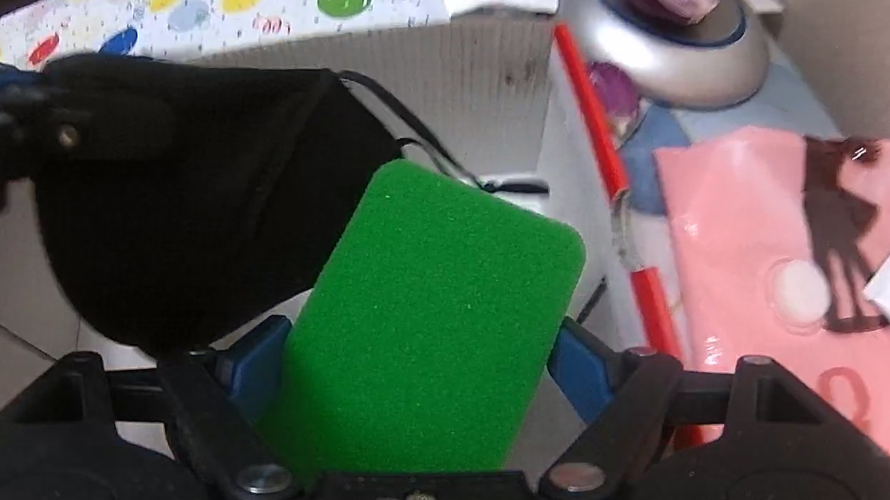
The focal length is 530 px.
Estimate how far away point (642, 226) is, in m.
0.264
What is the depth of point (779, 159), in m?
0.249
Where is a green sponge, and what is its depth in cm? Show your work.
Pixel: (424, 334)
Endpoints: (307, 300), (534, 392)
Size in pixels = sqrt((534 - 307)**2 + (392 - 300)**2) = 245 px
True size ~ 6.4 cm
Depth = focal length * true size / size in pixels = 530 * 6.4 / 245 = 13.8 cm
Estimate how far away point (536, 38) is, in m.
0.210
